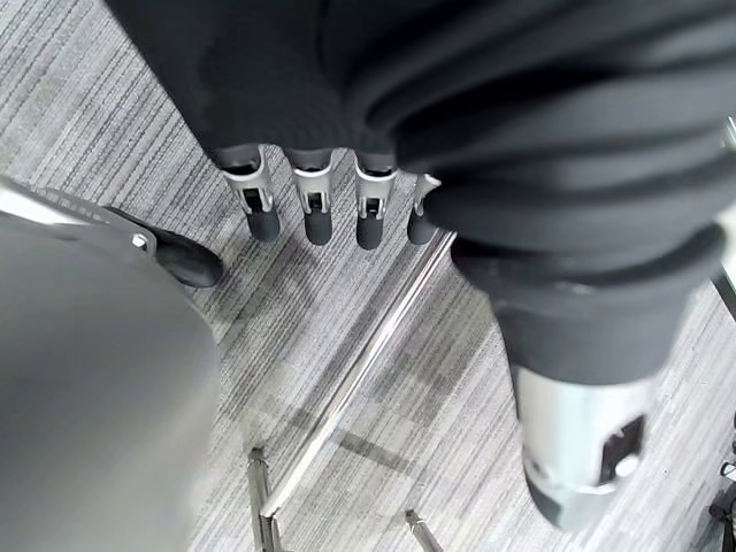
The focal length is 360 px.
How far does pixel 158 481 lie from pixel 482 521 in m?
0.944

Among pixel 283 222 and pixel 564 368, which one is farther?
pixel 283 222

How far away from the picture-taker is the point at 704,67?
4.4cm

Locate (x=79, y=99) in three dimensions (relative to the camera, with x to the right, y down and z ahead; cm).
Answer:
(-40.2, -27.0, 48.5)

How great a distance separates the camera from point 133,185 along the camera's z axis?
20.32 inches

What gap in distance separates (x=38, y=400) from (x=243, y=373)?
0.500m

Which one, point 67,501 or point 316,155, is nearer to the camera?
point 67,501

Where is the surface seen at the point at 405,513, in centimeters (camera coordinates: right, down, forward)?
(6.4, 47.4, 79.0)

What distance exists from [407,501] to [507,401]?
31.7 cm

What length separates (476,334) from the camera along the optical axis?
755mm

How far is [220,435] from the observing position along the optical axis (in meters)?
0.611

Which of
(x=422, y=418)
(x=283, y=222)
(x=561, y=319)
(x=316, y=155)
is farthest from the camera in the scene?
(x=422, y=418)

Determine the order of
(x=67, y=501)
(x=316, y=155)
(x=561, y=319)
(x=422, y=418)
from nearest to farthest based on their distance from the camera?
(x=561, y=319) < (x=67, y=501) < (x=316, y=155) < (x=422, y=418)

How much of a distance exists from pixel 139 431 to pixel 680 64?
0.203 m

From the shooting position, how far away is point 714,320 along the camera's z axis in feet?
3.284

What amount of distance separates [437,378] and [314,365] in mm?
261

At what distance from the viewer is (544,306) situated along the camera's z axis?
2.60 inches

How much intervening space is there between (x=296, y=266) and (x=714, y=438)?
1.545 metres

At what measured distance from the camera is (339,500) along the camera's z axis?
2.361ft

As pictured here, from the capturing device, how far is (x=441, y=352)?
0.731 metres

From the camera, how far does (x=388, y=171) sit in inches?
6.85

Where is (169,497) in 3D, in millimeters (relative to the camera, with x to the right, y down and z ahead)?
(-100, 97, 174)

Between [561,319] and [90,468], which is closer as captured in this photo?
[561,319]
